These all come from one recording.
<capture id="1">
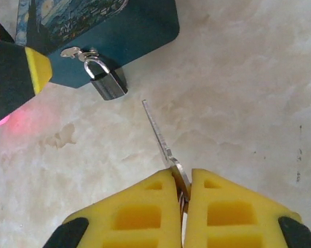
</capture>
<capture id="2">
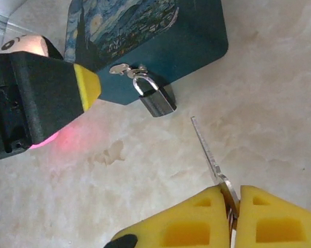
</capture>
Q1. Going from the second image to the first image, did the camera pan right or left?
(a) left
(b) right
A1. b

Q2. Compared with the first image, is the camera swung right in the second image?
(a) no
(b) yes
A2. a

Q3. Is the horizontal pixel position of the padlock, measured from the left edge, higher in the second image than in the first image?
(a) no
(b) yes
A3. b

